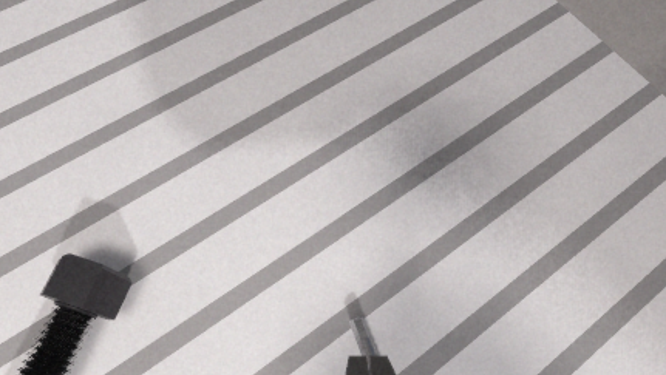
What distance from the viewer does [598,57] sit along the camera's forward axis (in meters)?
0.316

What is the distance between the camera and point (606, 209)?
272 millimetres

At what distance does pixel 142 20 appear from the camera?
0.298 metres

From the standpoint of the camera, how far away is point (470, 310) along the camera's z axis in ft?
0.797

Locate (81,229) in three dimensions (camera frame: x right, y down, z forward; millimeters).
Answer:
(-126, 21, 243)

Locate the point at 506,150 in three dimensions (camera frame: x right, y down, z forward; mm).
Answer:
(98, -21, 282)

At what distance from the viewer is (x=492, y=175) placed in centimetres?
27.5

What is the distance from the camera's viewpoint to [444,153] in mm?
278

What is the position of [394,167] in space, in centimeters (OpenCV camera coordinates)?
(3.4, -1.1, 27.2)

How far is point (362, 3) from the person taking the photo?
1.044ft

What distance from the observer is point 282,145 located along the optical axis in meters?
0.271

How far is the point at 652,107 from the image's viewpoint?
0.303m
